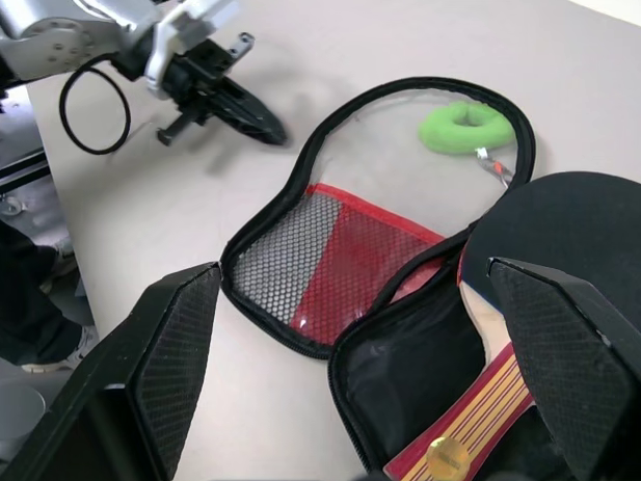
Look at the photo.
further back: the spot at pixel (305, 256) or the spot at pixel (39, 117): spot at pixel (39, 117)
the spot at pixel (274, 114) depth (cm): 36
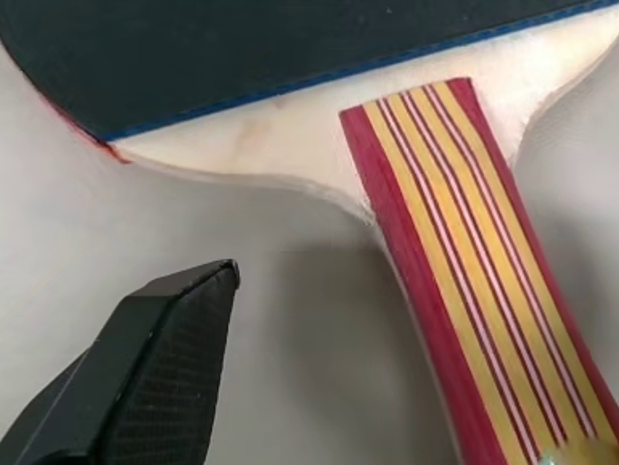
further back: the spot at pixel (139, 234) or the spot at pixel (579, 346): spot at pixel (139, 234)
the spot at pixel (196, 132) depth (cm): 12
